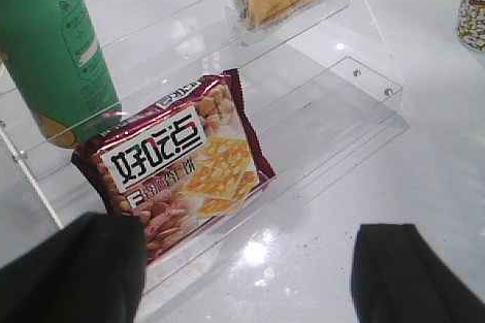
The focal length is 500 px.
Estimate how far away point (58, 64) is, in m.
0.34
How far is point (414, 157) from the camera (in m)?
0.49
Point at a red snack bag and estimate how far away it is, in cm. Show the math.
Location: (182, 164)
Endpoints: (107, 208), (250, 126)
Size in the image = √((250 − 107)² + (208 − 126)²) = 165 px
Physical size ≈ 13.5 cm
Depth = focal length × physical size / size in the image = 500 × 13.5 / 165 = 40.9 cm
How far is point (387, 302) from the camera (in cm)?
8.8
